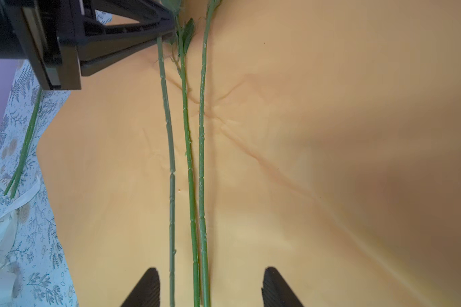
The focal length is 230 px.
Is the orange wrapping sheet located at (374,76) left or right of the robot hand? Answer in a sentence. Measured against the claw, the orange wrapping sheet located at (374,76) lies right.
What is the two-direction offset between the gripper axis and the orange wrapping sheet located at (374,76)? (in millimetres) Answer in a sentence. The sideways and vertical offset from the gripper's axis to the orange wrapping sheet located at (374,76) is 128mm right and 58mm up.
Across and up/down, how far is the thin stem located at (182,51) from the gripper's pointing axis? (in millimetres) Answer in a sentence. Aligning the claw with the thin stem located at (182,51) in the gripper frame takes 33mm left and 65mm up.
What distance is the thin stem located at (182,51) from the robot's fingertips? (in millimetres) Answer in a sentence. The thin stem located at (182,51) is located 258mm from the end effector's fingertips.
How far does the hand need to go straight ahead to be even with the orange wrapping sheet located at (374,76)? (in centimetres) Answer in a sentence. Moving straight along its axis, the tool tip reaches the level of the orange wrapping sheet located at (374,76) after 11.9cm.
